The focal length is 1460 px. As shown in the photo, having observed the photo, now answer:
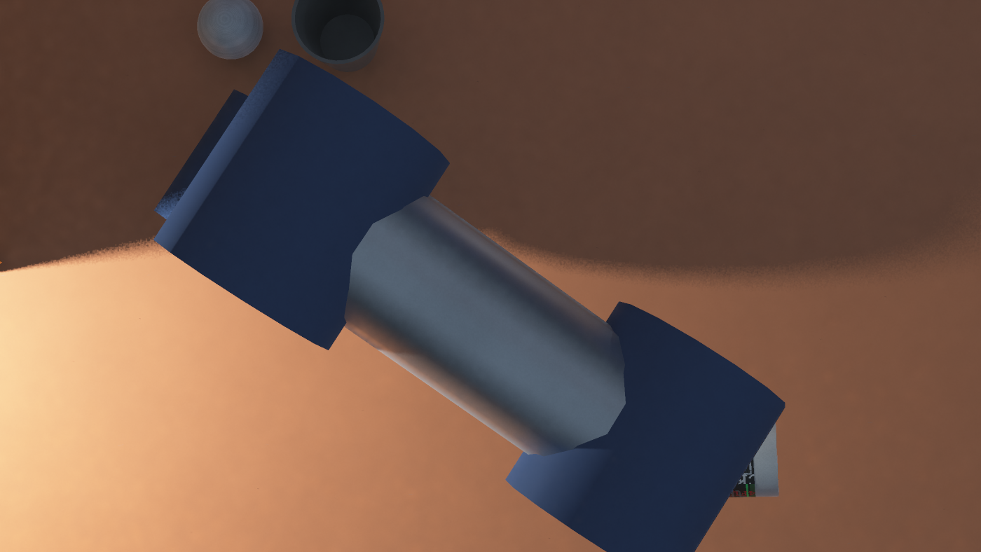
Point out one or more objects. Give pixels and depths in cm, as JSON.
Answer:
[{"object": "cup", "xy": [339, 31], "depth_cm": 129.9}]

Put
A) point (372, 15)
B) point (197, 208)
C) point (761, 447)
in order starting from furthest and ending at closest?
1. point (372, 15)
2. point (761, 447)
3. point (197, 208)

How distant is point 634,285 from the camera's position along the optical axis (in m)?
1.289

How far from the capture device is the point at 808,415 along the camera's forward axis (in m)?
1.282

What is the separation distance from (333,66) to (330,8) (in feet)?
0.215

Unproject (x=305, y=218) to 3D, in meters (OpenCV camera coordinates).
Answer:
(-0.085, -0.026, 0.670)

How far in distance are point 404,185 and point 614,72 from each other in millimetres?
644

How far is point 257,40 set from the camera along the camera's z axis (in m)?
1.269

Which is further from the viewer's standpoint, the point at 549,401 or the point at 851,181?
the point at 851,181

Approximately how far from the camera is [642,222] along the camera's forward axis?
1.293 metres

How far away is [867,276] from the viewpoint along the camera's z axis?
1.291 m

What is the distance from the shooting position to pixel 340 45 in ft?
4.259

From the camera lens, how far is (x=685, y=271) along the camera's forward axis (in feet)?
4.233

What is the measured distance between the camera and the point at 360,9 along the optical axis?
1.280m

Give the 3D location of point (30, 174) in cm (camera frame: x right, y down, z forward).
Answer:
(-40.7, -8.9, 129.4)

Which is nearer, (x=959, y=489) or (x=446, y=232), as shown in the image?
(x=446, y=232)

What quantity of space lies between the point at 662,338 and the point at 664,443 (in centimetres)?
5.1

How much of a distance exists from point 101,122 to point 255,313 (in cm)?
21.8
